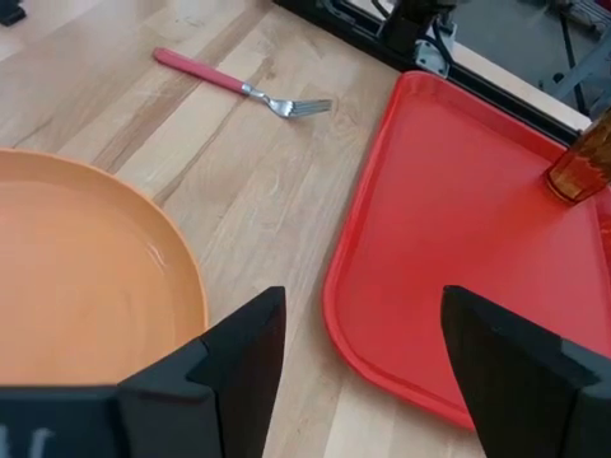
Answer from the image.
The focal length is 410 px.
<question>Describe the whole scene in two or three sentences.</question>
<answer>A wooden tabletop holds a round orange plate on the left and a red tray with rounded corners on the right. A fork with a pinkish-red handle lies between them towards the back, and an amber, see-through container stands at the right edge. Dark gripper fingers reach in from the bottom of the view.</answer>
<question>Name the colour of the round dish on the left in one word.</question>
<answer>Orange</answer>
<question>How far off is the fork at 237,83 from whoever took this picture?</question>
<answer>435 millimetres</answer>
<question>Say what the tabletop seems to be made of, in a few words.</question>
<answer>Light-coloured wood.</answer>
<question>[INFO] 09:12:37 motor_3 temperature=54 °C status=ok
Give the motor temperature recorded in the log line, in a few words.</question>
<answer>54 °C</answer>
